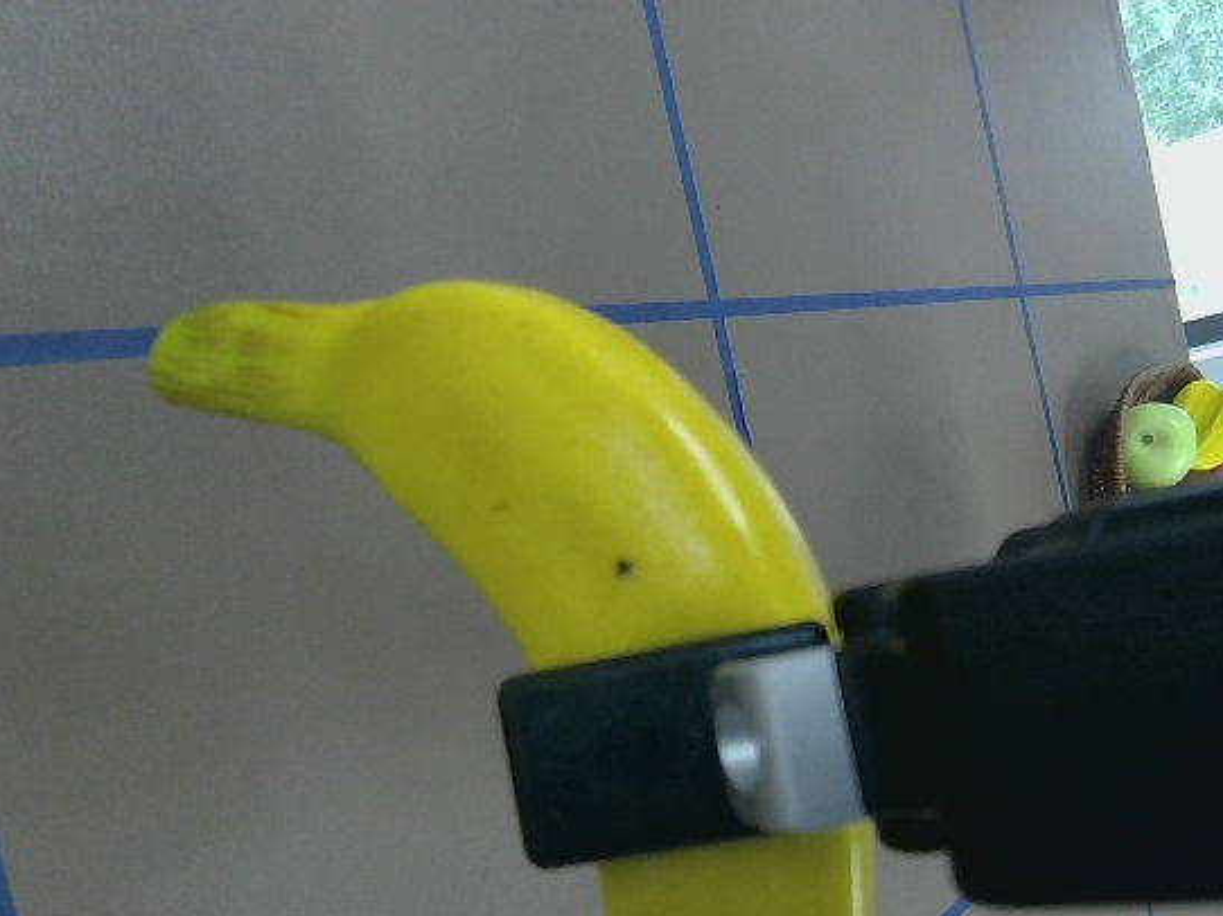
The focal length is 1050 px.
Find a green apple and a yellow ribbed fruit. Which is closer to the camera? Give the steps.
Green apple: at (1160, 438), depth ≈ 89.6 cm
Yellow ribbed fruit: at (560, 461), depth ≈ 12.4 cm
Comparison: 12.4 < 89.6
Answer: yellow ribbed fruit
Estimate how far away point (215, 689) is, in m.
0.36
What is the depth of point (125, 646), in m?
0.34
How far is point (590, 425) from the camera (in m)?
0.12
